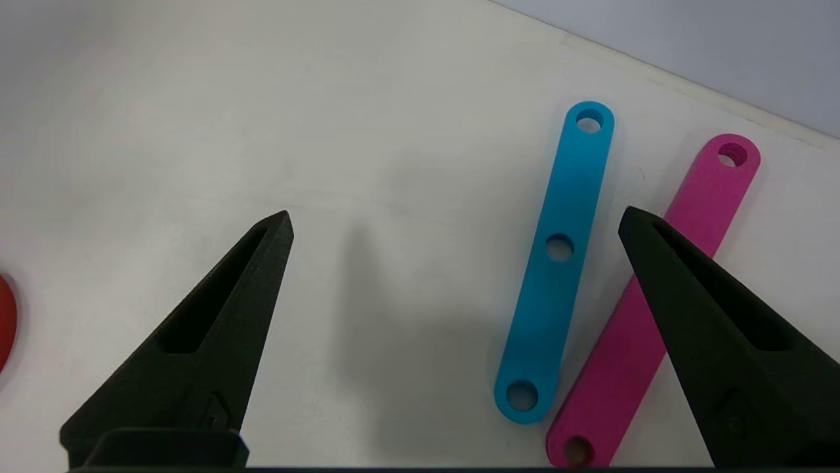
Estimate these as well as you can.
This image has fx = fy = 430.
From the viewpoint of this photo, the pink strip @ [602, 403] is 0.130 meters away.
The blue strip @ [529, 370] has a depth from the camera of 0.136 meters.
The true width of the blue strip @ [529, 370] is 0.018 meters.
